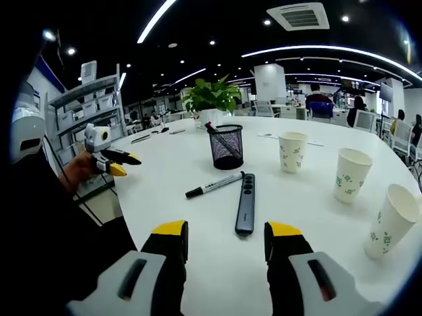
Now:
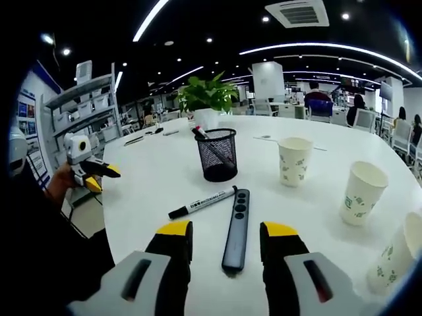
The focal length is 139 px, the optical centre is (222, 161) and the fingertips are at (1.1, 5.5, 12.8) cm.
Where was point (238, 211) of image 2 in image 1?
[246, 189]
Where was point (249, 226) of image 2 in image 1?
[256, 201]
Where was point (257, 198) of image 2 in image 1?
[261, 182]
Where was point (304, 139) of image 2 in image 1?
[301, 134]
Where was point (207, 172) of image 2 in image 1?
[217, 162]
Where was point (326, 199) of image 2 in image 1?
[321, 183]
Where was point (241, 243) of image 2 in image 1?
[250, 213]
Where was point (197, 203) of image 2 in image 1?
[211, 184]
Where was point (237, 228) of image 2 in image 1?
[246, 202]
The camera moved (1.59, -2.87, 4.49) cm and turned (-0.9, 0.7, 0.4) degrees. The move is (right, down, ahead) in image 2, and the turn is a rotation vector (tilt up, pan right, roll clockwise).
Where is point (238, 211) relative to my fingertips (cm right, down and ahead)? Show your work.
In image 1: (246, 189)
Lens distortion: too large to triangulate
Depth ~ 19.7 cm
Right of the camera ~ 2.4 cm
Down from the camera ~ 7.5 cm
Offset = (right, down, depth) - fingertips = (2.4, 7.5, 19.7) - (1.1, 5.5, 12.8) = (1.3, 2.0, 6.9) cm
Between the fingers? no
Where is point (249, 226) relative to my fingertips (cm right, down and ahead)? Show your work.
In image 1: (256, 201)
Lens distortion: too large to triangulate
Depth ~ 18.4 cm
Right of the camera ~ 3.9 cm
Down from the camera ~ 9.4 cm
Offset = (right, down, depth) - fingertips = (3.9, 9.4, 18.4) - (1.1, 5.5, 12.8) = (2.8, 3.9, 5.6) cm
Between the fingers? no
